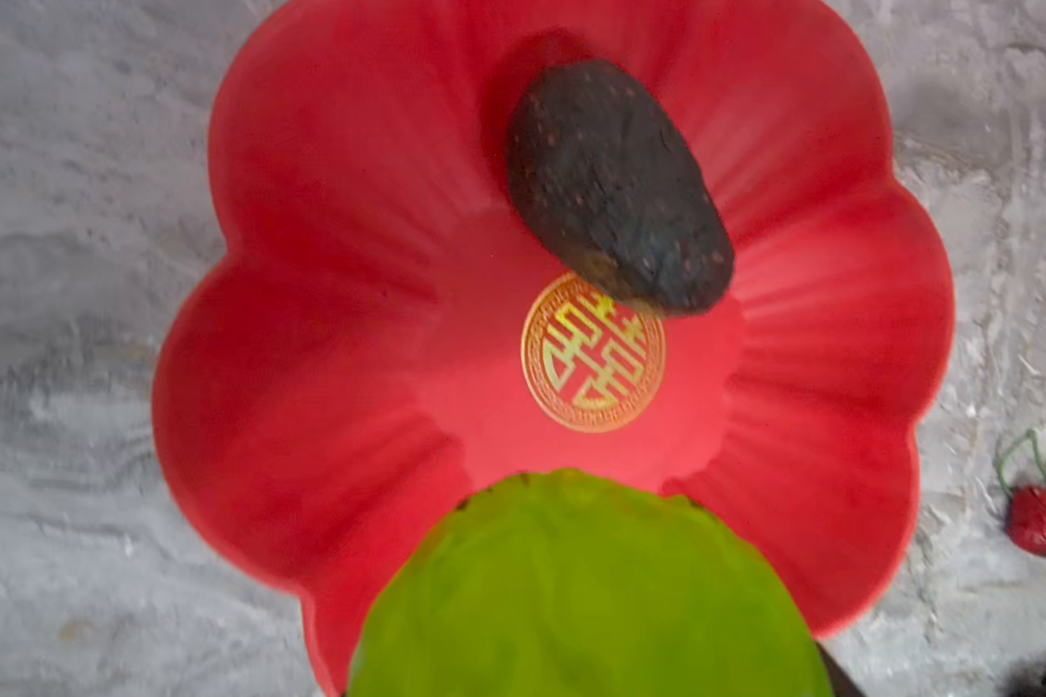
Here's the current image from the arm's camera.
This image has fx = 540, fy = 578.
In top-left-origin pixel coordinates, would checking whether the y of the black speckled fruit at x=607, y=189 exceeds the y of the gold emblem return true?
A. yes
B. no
B
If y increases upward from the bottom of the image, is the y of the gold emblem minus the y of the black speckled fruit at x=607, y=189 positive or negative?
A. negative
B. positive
A
